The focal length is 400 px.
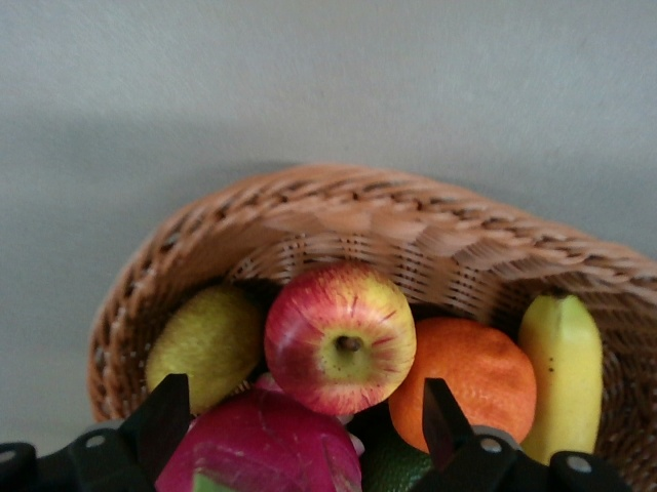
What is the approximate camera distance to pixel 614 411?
0.243 meters

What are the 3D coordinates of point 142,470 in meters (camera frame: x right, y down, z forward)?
(-0.042, 0.049, 0.087)

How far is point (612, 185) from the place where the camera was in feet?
0.702

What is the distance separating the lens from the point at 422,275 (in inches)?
8.92

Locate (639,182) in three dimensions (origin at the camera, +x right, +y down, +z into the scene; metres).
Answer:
(0.166, -0.037, 0.213)

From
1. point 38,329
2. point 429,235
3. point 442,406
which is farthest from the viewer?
point 38,329

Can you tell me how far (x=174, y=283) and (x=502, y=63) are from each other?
0.635 ft

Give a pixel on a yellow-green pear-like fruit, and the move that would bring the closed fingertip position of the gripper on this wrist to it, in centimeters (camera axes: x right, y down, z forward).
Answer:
(205, 342), offset (-4.6, -2.0, 1.5)

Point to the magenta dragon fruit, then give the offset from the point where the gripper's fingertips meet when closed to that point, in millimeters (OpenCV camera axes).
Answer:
(262, 446), offset (-20, 23, 8)

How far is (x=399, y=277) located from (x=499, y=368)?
0.228 feet

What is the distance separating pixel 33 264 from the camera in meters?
0.243

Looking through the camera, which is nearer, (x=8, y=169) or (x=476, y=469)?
(x=476, y=469)

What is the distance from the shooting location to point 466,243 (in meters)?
0.185

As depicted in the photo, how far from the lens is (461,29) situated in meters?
0.193

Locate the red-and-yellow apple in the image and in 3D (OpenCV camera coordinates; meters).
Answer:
(339, 337), at (0.003, 0.038, 0.172)

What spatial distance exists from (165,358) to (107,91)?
143 millimetres

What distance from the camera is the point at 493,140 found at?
0.209 metres

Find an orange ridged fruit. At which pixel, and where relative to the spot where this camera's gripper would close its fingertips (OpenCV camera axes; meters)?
(467,379), offset (0.074, -0.001, 0.022)

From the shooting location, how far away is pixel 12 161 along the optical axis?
223mm

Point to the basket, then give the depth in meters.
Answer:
(411, 209), 0.160 meters

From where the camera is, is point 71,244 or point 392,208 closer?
point 392,208

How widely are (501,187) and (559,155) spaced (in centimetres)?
3.4
